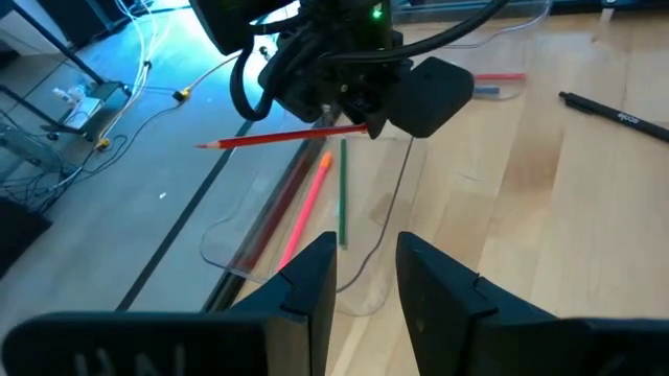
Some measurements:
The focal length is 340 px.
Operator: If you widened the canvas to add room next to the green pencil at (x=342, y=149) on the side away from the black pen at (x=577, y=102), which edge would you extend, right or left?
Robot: left
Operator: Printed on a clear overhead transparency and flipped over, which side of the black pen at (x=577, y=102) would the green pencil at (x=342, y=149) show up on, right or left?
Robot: right
